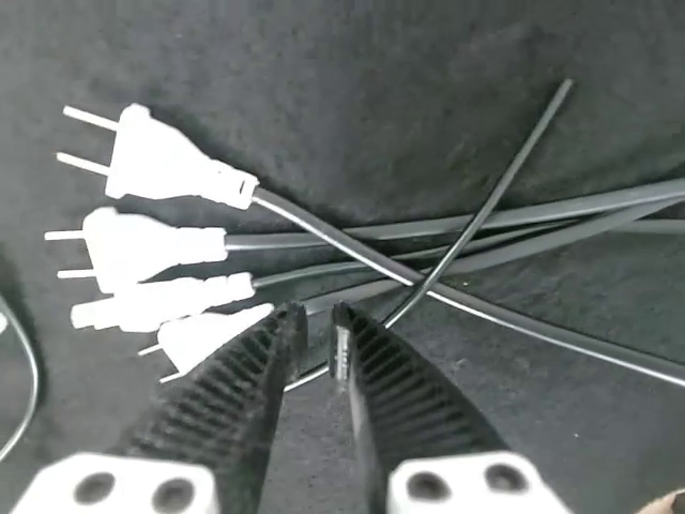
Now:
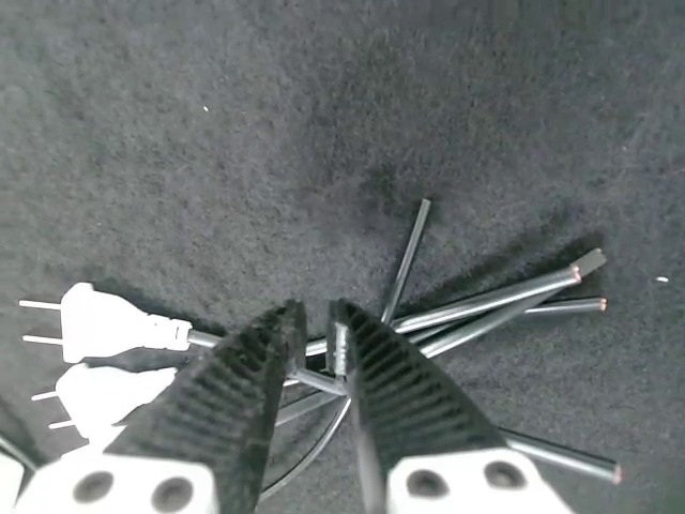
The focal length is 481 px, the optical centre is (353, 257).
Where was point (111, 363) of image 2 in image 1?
[150, 211]
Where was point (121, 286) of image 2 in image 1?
[186, 118]
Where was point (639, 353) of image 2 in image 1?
out of view
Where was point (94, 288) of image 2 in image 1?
[152, 115]
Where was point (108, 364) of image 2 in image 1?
[145, 212]
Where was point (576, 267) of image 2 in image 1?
out of view
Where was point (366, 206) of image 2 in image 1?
[499, 75]
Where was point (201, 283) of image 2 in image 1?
[283, 134]
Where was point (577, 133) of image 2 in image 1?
out of view
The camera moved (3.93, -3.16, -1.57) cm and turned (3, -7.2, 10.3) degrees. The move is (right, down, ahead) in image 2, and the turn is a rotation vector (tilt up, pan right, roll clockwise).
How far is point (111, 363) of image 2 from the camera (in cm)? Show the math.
Match in image 1: (150, 211)
Lens distortion: small
Without the rotation = (150, 211) rotated by (-3, 7.2, -10.3) degrees = (216, 268)
Shift in x = 216 - 111 = 105 px
Pixels from centre = 216 - 353 = -137 px
Depth = (focal length * move right - pixels from centre * move ahead) / shift = (481 * 3.93 - (-137) * (-1.57)) / 105 = (1890.33 - 215.09) / 105 = 1675.24 / 105 = 16.0 cm
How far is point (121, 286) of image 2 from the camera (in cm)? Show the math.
Match in image 1: (186, 118)
Lens distortion: small
Without the rotation = (186, 118) rotated by (-3, 7.2, -10.3) degrees = (234, 174)
Shift in x = 234 - 121 = 113 px
Pixels from centre = 234 - 353 = -119 px
Depth = (focal length * move right - pixels from centre * move ahead) / shift = (481 * 3.93 - (-119) * (-1.57)) / 113 = (1890.33 - 186.83) / 113 = 1703.5 / 113 = 15.1 cm
